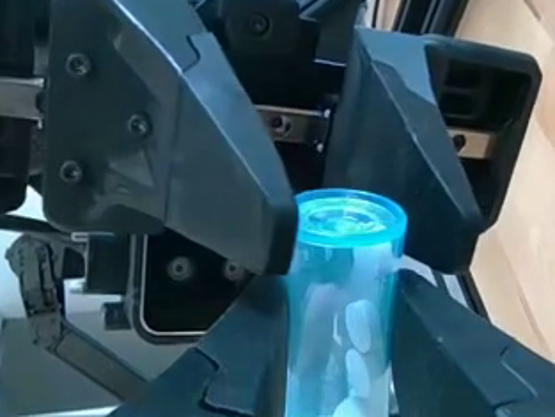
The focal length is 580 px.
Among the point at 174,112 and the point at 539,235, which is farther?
the point at 539,235

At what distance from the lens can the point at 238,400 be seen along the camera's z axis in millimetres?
62

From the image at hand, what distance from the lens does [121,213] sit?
0.14 meters

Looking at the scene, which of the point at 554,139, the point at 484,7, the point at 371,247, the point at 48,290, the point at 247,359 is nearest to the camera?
the point at 247,359

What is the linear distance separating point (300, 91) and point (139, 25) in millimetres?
63

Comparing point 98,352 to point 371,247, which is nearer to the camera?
point 371,247

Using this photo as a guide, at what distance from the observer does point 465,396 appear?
0.07 m

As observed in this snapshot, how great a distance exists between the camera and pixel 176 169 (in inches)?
4.57

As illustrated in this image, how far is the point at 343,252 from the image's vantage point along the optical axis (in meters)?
0.09

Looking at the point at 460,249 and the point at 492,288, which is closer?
the point at 460,249

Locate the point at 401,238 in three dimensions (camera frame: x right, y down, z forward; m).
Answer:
(0.021, 0.005, 0.095)

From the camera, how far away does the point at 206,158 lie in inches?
4.16

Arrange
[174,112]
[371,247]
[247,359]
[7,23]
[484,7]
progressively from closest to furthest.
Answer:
[247,359] → [371,247] → [174,112] → [7,23] → [484,7]

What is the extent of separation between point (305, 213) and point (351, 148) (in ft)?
0.17

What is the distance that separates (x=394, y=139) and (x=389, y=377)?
5.1cm

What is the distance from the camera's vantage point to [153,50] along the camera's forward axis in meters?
0.11

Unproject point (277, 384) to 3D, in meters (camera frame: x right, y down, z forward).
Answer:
(0.000, 0.024, 0.079)

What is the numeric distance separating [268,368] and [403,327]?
0.03 meters

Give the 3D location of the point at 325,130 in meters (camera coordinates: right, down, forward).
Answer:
(0.014, -0.023, 0.169)

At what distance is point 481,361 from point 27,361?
3948 mm

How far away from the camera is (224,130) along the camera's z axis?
10.1cm

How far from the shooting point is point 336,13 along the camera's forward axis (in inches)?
16.88

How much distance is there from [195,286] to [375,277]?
82mm
